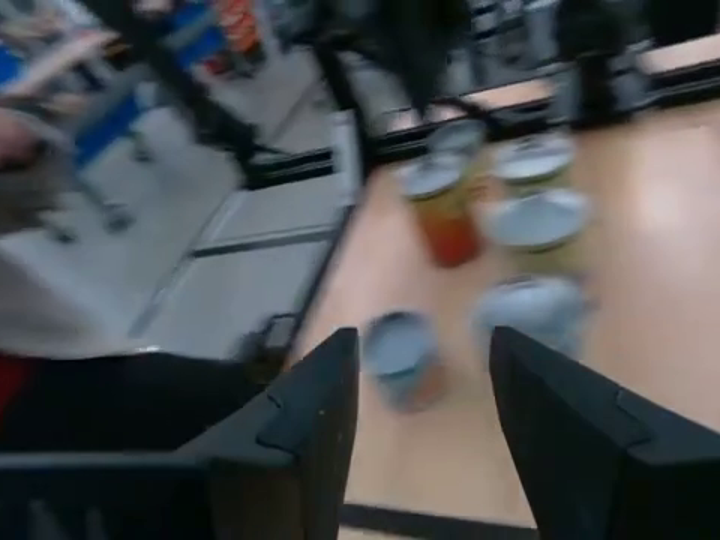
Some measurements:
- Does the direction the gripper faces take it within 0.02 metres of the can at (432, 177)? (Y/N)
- N
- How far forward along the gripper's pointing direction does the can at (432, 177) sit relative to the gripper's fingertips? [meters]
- ~0.364 metres
